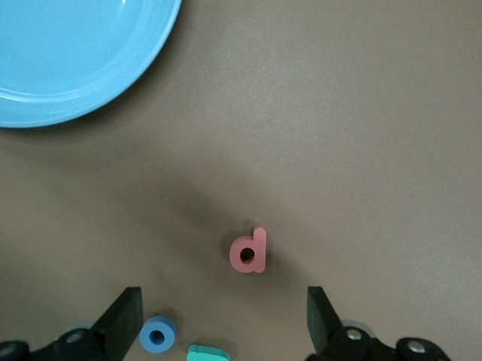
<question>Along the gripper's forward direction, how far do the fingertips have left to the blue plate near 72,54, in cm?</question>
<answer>2.8 cm.</answer>
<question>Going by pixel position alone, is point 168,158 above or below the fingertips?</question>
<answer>In the picture, point 168,158 is above the fingertips.</answer>
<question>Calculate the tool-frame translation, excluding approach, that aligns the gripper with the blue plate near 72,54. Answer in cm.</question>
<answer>You'd move 9.6 cm left and 14.1 cm up.</answer>
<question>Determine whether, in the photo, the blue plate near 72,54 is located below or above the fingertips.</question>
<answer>The blue plate near 72,54 appears above the fingertips in the photo.</answer>
